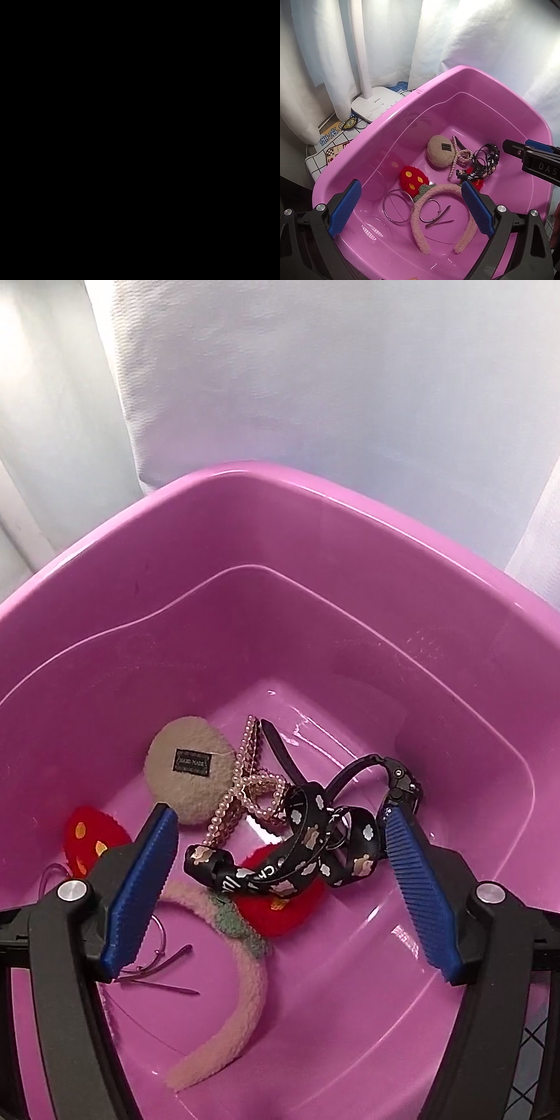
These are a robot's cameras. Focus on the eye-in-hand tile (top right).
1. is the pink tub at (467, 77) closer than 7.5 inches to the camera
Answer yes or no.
no
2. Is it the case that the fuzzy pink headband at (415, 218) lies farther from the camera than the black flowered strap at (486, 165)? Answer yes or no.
no
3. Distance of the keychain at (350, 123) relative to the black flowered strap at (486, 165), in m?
0.381 meters
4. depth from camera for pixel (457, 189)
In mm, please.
255 millimeters
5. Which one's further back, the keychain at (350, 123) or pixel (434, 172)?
the keychain at (350, 123)
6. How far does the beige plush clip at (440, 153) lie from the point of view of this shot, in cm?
28.2 centimeters
